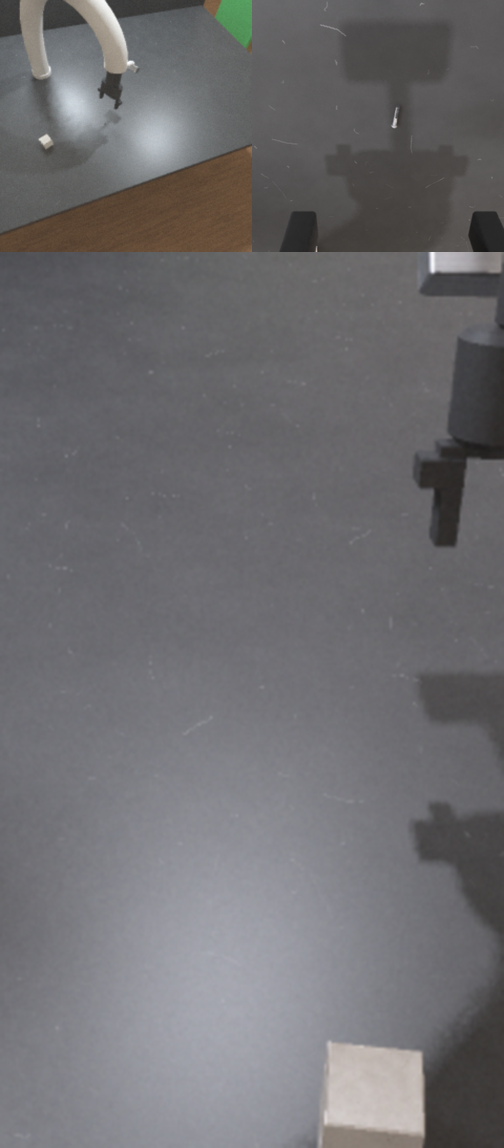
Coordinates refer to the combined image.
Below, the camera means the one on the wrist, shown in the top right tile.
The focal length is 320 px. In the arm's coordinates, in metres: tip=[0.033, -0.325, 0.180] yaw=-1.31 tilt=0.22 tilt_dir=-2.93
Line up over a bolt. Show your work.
Bolt: at (395, 117)
Spot straight below the gripper: (388, 81)
Error right in the image ~ 0.006 m
Error up in the image ~ -0.032 m
Image right, in the arm's axes = (cos(yaw), sin(yaw)) = (cos(-1.31), sin(-1.31)) = (0.258, -0.966)
Image up, in the arm's axes = (-sin(yaw), cos(yaw)) = (0.966, 0.258)
Move = error right * image right + error up * image up = 0.006 * (0.258, -0.966) + (-0.032) * (0.966, 0.258) = (-0.029, -0.014) m
Target = tip + move = (0.033, -0.325) + (-0.029, -0.014) = (0.004, -0.339) m
Length of the move = sqrt((-0.029)**2 + (-0.014)**2) = 0.032 m
Already lined up (within 0.02 m)? 0.032 >= 0.02, so no
